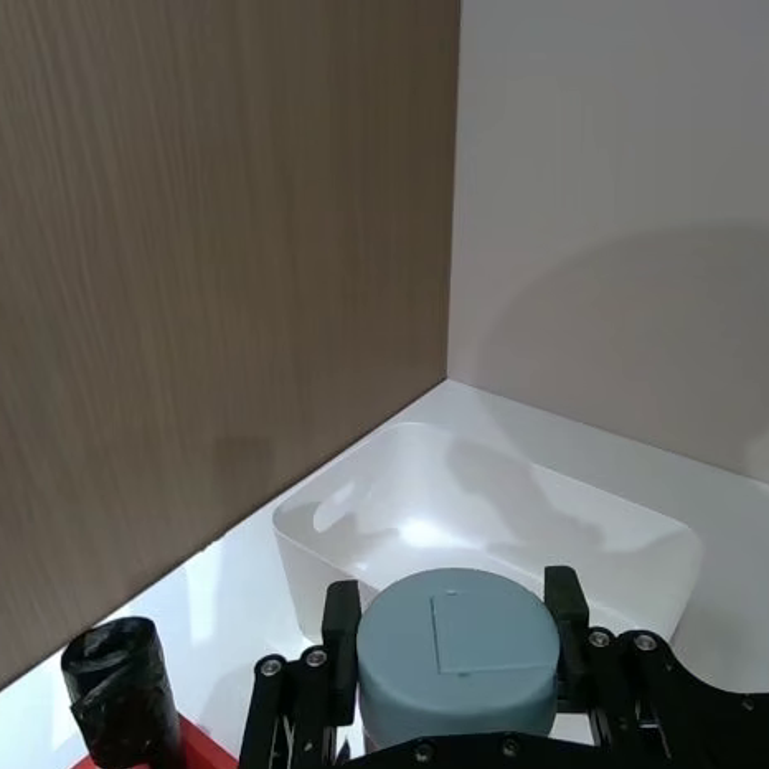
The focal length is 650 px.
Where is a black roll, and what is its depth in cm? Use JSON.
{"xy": [124, 713], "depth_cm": 33.4}
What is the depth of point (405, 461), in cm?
64.2
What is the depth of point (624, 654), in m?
0.16
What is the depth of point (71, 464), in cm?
49.6
